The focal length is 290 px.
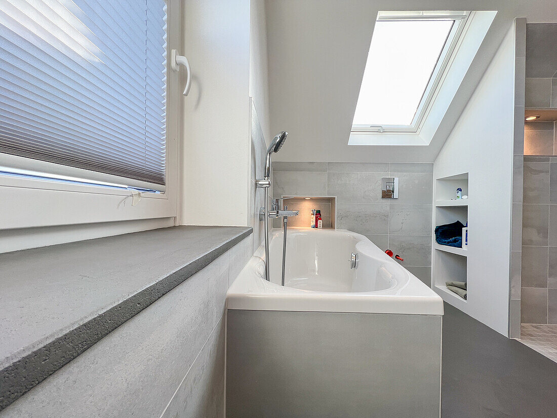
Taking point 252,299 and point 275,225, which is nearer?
point 252,299

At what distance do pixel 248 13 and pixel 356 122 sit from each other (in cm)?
185

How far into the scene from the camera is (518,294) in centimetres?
180

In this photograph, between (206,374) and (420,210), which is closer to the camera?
(206,374)

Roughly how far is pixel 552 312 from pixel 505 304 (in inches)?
19.9

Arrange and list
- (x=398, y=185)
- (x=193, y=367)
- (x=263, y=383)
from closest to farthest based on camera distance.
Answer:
(x=193, y=367) → (x=263, y=383) → (x=398, y=185)

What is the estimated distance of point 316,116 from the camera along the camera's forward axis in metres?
2.50

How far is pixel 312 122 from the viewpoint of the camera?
8.39 ft

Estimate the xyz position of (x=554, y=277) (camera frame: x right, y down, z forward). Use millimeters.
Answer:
(1898, 471, 2016)

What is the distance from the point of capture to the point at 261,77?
1655 mm

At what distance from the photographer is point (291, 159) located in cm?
288

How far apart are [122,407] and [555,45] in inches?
111

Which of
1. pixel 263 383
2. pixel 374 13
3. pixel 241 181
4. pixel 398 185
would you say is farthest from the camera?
pixel 398 185

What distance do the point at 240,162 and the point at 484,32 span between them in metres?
1.93

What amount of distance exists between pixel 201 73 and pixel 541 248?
2.41 metres

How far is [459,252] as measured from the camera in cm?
241

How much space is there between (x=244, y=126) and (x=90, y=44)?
1.93 feet

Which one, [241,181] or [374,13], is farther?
[374,13]

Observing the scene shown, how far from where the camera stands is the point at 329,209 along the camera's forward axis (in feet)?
10.2

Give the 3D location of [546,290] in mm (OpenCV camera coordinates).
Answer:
(1853, 561, 2027)

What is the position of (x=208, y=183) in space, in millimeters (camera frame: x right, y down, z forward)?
(-286, -106, 1201)

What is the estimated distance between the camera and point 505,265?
1.85 m

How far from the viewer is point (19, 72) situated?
500mm
